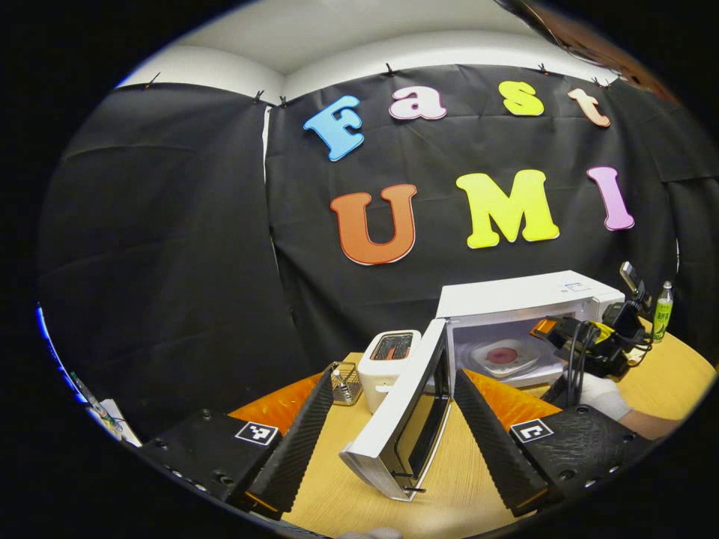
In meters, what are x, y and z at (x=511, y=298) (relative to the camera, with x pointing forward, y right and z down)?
(0.405, 0.300, 0.066)

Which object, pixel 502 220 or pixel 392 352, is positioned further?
pixel 502 220

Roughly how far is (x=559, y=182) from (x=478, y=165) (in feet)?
1.016

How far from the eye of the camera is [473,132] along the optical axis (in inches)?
25.93

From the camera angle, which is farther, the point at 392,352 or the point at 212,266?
the point at 212,266

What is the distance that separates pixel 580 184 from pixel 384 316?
2.989 ft

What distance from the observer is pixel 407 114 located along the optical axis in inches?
28.50

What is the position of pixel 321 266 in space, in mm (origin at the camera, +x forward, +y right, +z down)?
(827, -132, -10)

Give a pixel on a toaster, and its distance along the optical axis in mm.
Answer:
[389,360], 426 mm

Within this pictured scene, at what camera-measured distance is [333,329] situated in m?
0.868

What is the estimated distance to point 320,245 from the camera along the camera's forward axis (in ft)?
2.720

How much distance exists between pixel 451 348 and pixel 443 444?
0.220 metres

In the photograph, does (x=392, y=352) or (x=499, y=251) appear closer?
(x=392, y=352)

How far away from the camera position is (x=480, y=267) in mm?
704

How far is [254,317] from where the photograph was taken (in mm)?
749

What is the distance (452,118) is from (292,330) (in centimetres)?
107.0

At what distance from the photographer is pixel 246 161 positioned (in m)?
0.768

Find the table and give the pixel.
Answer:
(461, 480)

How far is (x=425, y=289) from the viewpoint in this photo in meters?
0.753
